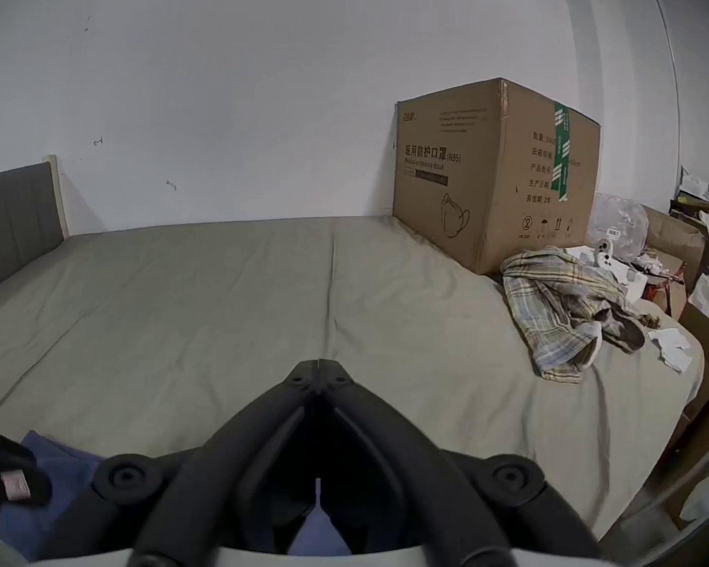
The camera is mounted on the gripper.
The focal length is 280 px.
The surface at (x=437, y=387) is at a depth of 35.5 cm.
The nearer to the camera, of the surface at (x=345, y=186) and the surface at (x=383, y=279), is the surface at (x=383, y=279).
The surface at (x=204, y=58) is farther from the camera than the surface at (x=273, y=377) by 33.4 cm.
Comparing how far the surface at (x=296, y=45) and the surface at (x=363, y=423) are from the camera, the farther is the surface at (x=296, y=45).
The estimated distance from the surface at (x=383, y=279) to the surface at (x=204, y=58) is 100.7 cm.
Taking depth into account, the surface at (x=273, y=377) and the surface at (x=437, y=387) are 21.8 cm apart.
